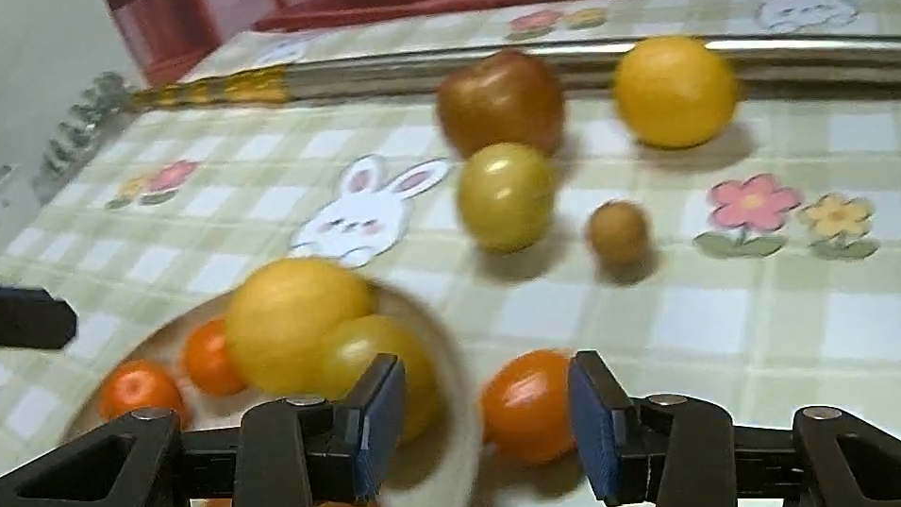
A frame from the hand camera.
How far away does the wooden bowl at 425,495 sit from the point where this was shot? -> Along the camera's viewing axis, the wooden bowl at 425,495 is 22.5 cm out.
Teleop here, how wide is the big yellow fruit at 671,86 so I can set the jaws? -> In reality, the big yellow fruit at 671,86 is 6.1 cm wide.
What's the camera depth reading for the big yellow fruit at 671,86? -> The camera sees the big yellow fruit at 671,86 at a depth of 31.9 cm.
